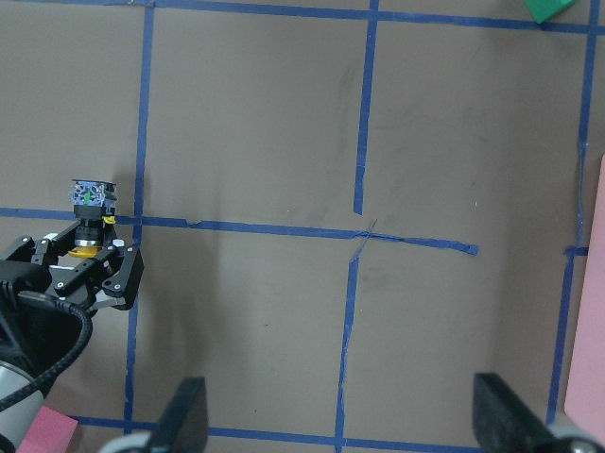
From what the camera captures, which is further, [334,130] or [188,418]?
[334,130]

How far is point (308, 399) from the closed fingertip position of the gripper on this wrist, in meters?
0.36

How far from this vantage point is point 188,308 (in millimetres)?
494

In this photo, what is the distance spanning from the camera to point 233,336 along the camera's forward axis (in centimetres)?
49.3

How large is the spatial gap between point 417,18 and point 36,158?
449 millimetres

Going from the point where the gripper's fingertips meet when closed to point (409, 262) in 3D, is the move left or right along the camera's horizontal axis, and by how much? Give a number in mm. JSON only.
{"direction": "right", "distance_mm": 105}

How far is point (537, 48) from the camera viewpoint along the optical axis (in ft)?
1.55

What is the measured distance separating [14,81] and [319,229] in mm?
380

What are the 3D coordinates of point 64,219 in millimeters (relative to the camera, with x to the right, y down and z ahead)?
(-269, -10, 493)

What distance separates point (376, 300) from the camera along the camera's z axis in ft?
1.60

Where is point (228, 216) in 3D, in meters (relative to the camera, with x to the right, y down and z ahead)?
(-0.084, -0.013, 0.489)

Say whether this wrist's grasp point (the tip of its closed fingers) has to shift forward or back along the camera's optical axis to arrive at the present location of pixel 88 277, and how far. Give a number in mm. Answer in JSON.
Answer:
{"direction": "forward", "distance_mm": 228}

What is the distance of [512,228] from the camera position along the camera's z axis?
18.94 inches

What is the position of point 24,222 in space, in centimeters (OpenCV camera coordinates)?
(-31.6, -0.7, 49.5)

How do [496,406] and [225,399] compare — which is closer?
[496,406]

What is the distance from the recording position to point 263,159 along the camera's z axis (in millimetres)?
485

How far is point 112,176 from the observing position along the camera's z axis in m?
0.49

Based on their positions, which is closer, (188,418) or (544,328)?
(188,418)

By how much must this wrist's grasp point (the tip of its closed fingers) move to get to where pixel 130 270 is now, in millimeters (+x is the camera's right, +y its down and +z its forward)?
(-169, -19, 238)

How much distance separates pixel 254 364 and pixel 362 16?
0.40m

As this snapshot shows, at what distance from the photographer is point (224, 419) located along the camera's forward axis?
1.630 feet

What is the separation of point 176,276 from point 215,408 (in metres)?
0.16

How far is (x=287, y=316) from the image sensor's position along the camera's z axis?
491 mm

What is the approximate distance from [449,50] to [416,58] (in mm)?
36

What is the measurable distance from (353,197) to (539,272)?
221 mm
